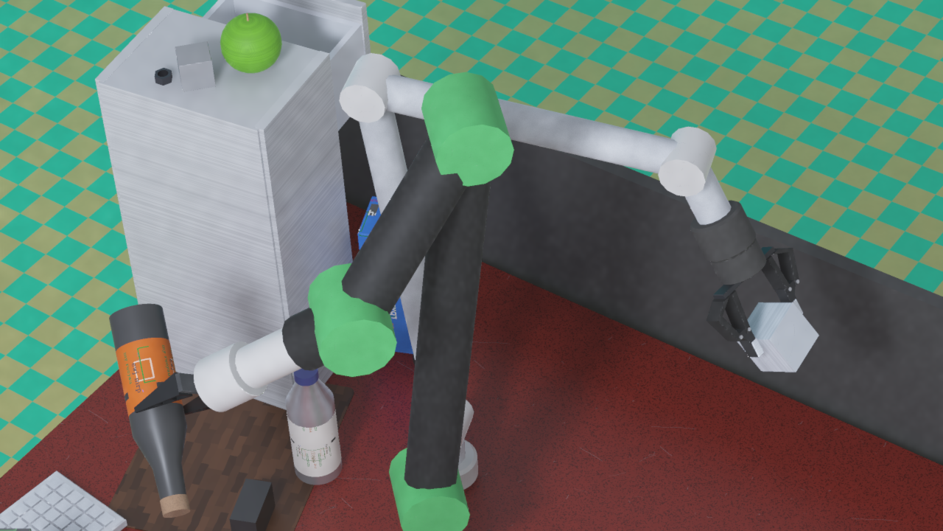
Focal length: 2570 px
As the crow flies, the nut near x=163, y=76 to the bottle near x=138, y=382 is 0.5 metres.
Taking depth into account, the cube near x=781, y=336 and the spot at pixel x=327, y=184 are 0.6 metres apart.
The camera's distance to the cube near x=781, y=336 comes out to 2.9 metres.
